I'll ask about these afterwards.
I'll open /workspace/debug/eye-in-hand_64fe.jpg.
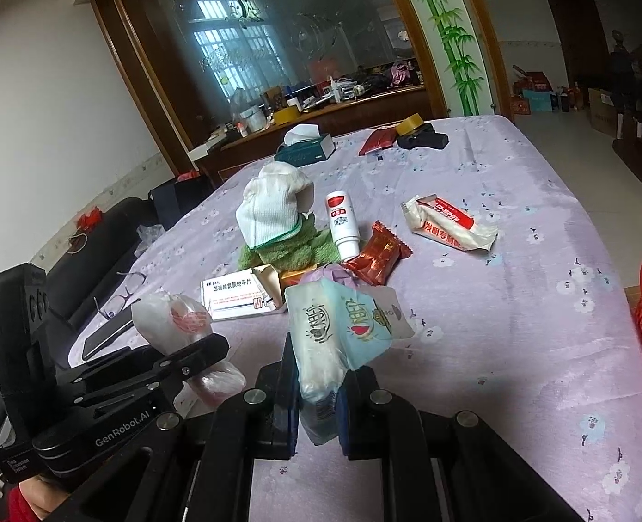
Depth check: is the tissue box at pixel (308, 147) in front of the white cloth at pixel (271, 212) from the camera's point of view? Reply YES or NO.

NO

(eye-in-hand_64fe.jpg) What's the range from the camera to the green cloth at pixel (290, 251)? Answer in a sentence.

The green cloth at pixel (290, 251) lies at roughly 28.7 cm from the camera.

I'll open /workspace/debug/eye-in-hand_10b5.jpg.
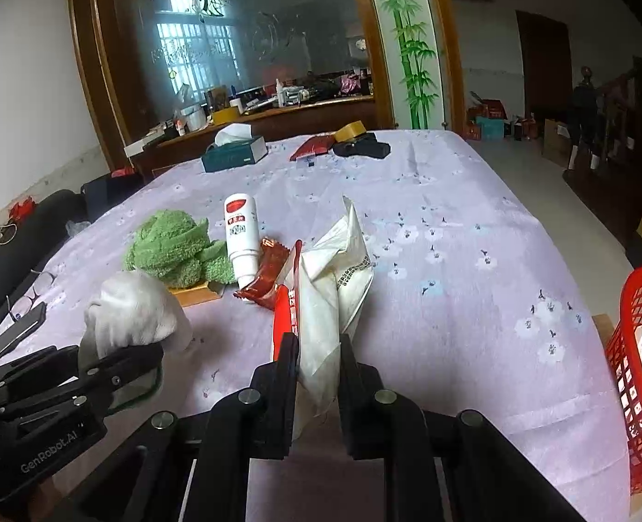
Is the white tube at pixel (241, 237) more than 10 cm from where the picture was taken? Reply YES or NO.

YES

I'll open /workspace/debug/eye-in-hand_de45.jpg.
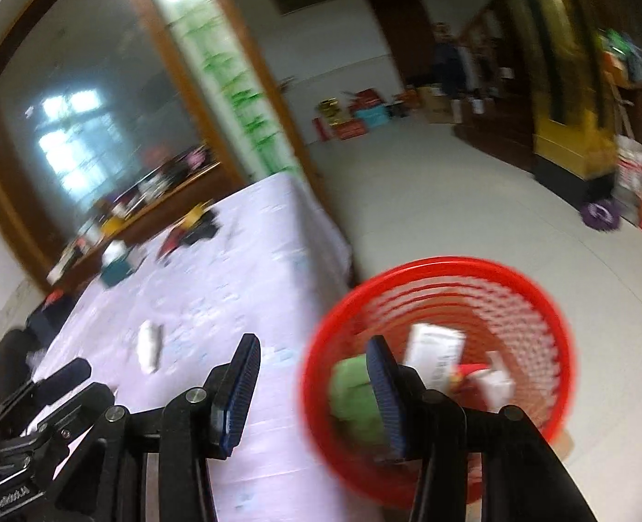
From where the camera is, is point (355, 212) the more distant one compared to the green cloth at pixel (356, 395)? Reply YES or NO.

YES

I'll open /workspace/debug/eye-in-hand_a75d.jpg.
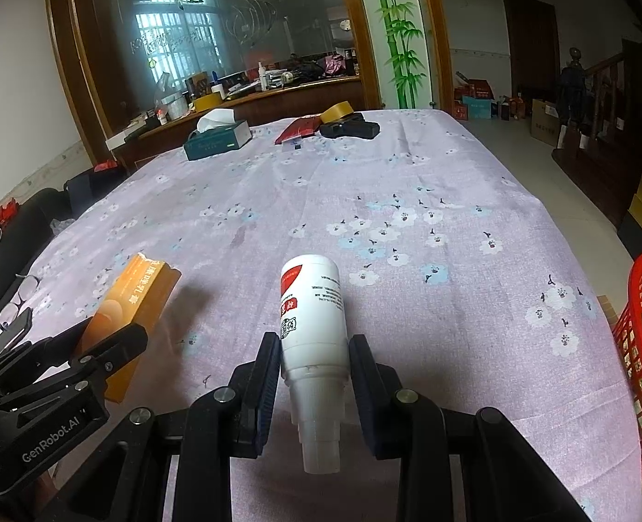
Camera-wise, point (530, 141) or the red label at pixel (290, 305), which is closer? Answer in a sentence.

Of the two, point (530, 141) and the red label at pixel (290, 305), the one nearest the camera is the red label at pixel (290, 305).

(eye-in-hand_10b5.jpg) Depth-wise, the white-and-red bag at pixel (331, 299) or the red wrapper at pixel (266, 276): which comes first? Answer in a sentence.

Between the red wrapper at pixel (266, 276) and the white-and-red bag at pixel (331, 299), the nearer to the camera turns out to be the white-and-red bag.

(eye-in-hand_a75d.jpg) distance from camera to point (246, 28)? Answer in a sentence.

Judging by eye, point (246, 28) is 78.9 cm from the camera.

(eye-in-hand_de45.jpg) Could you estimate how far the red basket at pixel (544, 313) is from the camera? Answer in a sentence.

The range from the camera to the red basket at pixel (544, 313) is 16.9 cm.

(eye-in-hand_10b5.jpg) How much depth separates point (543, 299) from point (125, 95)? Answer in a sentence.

The distance from the camera to point (125, 95) exceeds that to point (543, 299) by 86.7 cm.

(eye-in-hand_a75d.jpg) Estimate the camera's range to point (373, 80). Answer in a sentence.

Point (373, 80) sits 77.2 cm from the camera.

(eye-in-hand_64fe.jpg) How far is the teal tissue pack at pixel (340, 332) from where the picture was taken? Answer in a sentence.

From where the picture was taken, the teal tissue pack at pixel (340, 332) is about 10.1 cm away.

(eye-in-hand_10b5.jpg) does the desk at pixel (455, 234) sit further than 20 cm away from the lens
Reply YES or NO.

YES

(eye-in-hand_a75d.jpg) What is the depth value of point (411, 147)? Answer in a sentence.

The distance from the camera to point (411, 147) is 40.5 cm.

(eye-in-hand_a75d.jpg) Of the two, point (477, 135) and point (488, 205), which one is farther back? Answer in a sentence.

Comparing how far point (477, 135) and point (488, 205) are from the camera, the farther is point (477, 135).

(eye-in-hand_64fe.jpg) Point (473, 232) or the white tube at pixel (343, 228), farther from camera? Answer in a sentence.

Between point (473, 232) and the white tube at pixel (343, 228), the object deeper in the scene is the white tube at pixel (343, 228).

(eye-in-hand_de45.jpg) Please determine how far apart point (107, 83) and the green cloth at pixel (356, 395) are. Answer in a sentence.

The Euclidean distance from point (107, 83) to the green cloth at pixel (356, 395) measures 137.8 cm.

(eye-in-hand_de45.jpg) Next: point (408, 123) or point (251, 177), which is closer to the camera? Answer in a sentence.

When point (408, 123) and point (251, 177) are compared by distance to the camera, the closer is point (251, 177).

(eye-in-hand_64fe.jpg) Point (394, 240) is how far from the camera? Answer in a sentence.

Seen from the camera, point (394, 240) lies at a depth of 29.1 cm.

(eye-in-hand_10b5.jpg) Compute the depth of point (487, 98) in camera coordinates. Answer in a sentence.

The range from the camera to point (487, 98) is 313.0 cm.

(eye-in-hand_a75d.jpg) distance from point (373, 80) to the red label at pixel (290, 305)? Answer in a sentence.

The distance of point (373, 80) from the red label at pixel (290, 305) is about 90.5 cm.

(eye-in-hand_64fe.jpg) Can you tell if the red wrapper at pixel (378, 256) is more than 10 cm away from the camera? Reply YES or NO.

YES

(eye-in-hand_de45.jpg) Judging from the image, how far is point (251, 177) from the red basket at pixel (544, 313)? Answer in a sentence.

Going straight from point (251, 177) to the red basket at pixel (544, 313) covers 111.4 cm.

